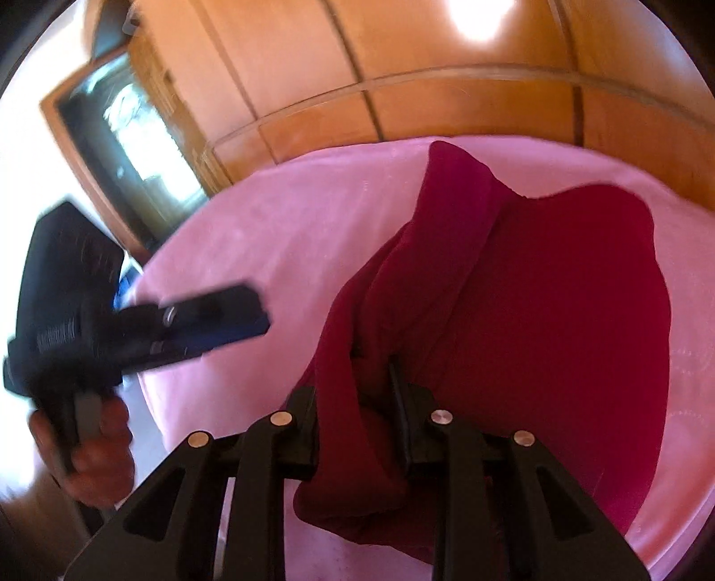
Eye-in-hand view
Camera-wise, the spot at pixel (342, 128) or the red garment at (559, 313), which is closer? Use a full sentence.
When the spot at pixel (342, 128) and the red garment at (559, 313) are compared by distance to the camera, the closer is the red garment at (559, 313).
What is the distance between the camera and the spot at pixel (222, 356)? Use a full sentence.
Measured from the camera, the spot at pixel (222, 356) is 28.8 centimetres away.
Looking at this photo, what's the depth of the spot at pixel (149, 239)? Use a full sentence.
The spot at pixel (149, 239) appears at a camera distance of 271.4 centimetres.
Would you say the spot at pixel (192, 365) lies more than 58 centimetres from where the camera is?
No.
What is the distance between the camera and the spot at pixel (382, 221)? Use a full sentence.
The z-distance from the camera to the spot at pixel (382, 221) is 33.4 centimetres.
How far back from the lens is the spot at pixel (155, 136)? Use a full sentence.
Measured from the camera, the spot at pixel (155, 136) is 209.8 centimetres away.
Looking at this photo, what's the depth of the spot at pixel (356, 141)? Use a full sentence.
The distance between the lens and the spot at pixel (356, 141) is 53.8 centimetres.
